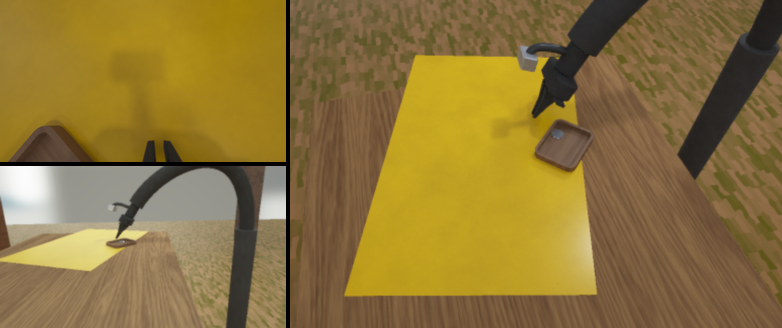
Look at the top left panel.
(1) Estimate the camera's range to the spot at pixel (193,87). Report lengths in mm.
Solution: 112mm.
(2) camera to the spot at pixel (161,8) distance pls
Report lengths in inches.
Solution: 5.5in.
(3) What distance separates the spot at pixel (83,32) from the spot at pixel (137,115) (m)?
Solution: 0.107m.
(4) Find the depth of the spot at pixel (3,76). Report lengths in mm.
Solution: 152mm.
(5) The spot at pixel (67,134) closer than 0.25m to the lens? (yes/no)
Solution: Yes.
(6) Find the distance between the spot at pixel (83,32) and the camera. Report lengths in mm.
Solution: 149mm.
